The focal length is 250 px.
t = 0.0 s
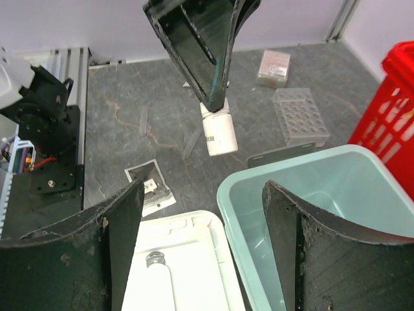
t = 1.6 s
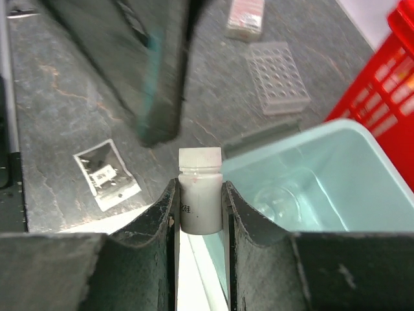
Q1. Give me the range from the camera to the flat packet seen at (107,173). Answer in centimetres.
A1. 36.6

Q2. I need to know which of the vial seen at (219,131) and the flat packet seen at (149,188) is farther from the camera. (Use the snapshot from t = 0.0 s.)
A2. flat packet

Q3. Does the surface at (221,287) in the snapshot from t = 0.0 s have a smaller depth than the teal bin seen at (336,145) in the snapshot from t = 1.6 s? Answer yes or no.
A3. No.

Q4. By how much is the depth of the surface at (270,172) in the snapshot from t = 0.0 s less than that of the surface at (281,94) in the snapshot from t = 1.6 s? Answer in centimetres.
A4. 13.0

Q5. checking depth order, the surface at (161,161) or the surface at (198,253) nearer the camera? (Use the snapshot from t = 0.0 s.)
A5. surface at (198,253)

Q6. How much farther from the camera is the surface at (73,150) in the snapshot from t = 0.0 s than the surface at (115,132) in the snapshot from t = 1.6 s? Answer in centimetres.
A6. 6.5

